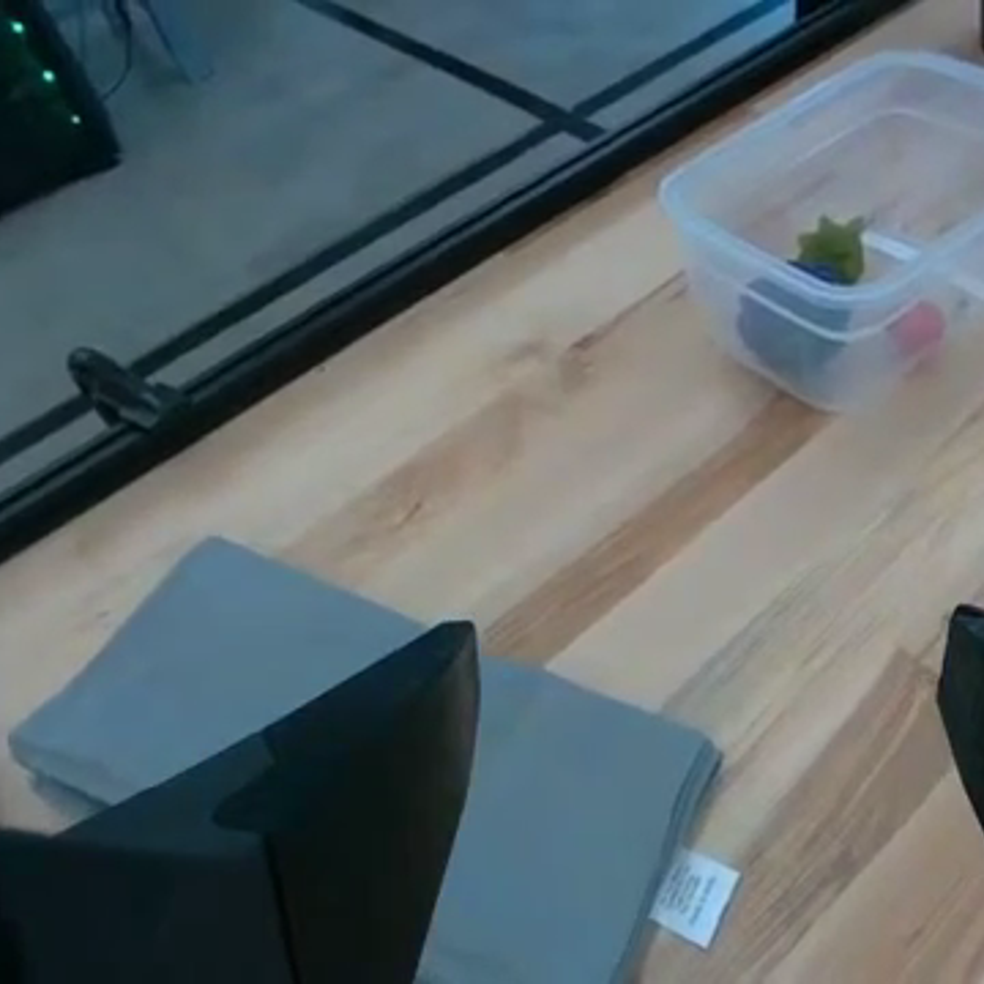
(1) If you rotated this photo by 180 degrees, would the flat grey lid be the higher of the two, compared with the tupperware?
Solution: yes
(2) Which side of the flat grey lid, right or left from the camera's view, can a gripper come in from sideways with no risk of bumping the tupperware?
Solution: left
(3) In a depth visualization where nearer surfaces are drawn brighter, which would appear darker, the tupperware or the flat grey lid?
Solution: the tupperware
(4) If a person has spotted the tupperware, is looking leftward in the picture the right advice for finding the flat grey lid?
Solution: yes
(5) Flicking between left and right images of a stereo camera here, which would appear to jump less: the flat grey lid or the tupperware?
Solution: the tupperware
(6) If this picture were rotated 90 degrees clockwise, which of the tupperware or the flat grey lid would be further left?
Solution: the flat grey lid
